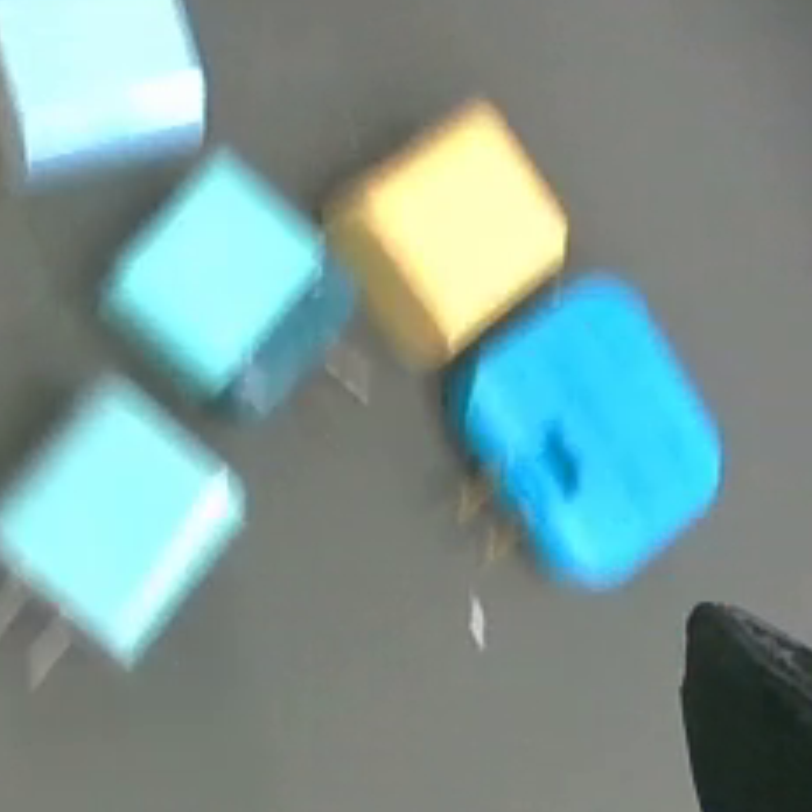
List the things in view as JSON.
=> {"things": ["yellow block", "bright blue rounded block", "turquoise plug-like block", "turquoise plug-like block", "pale blue-white block", "dark gripper finger", "grey surface"]}
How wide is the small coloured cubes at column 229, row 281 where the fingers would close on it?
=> 4.7cm
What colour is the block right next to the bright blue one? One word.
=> Yellow
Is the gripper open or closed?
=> It can't be told for sure, as only one dark fingertip is in view.
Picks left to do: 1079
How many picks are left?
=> 1079 picks
